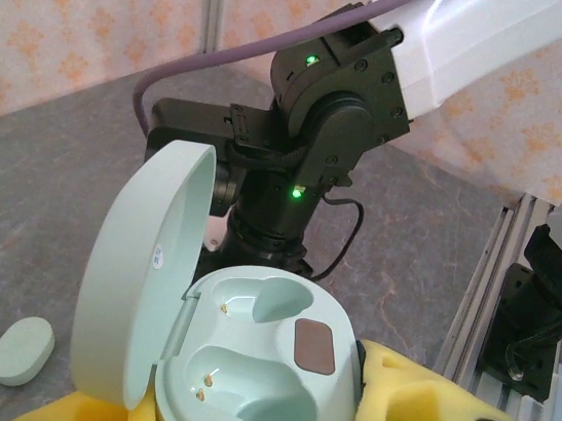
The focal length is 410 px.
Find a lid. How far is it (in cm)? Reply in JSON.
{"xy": [137, 286], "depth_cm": 5.6}
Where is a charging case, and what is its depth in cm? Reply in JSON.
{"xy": [265, 389], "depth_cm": 7.8}
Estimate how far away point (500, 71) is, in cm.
64.4
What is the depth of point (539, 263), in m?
0.420
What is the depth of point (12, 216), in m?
0.489
